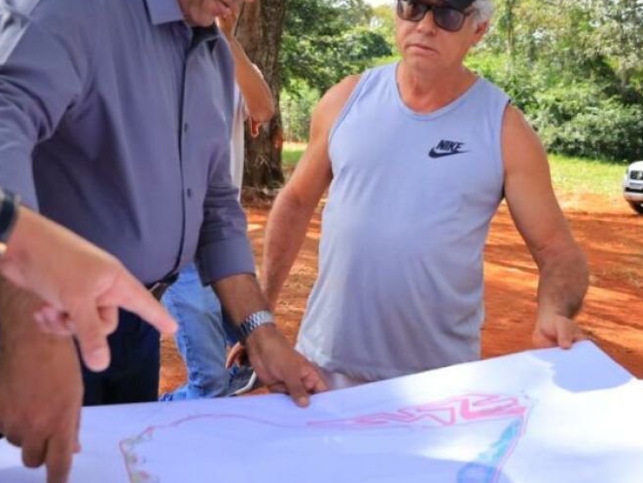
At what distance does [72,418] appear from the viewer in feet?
4.05

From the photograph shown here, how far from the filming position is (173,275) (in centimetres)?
207

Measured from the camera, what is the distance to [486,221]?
8.15 feet

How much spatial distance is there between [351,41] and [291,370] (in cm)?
2541

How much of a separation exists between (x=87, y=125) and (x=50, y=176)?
0.51ft

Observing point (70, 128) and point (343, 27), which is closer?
point (70, 128)

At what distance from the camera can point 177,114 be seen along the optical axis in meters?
1.96

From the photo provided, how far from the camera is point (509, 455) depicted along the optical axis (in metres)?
1.55

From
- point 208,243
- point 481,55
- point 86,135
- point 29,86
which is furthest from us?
point 481,55

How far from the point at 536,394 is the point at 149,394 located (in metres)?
0.92

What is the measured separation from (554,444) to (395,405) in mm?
329

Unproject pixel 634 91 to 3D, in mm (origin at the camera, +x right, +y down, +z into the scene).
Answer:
(11170, -5399, 32077)

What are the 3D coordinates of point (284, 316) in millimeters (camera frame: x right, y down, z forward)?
(-306, 613, 7220)

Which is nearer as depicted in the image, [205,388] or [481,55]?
[205,388]

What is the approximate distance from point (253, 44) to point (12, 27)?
9417 millimetres

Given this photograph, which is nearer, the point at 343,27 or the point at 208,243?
the point at 208,243

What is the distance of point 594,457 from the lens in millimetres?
1528

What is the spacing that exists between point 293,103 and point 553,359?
33.4 m

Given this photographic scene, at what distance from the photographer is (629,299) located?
9193 millimetres

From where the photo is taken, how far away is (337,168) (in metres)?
2.59

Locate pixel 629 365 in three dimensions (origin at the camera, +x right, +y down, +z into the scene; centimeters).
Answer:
(226, 91, 673)

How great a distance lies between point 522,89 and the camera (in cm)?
3357

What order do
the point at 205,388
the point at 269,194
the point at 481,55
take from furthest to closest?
the point at 481,55 > the point at 269,194 > the point at 205,388
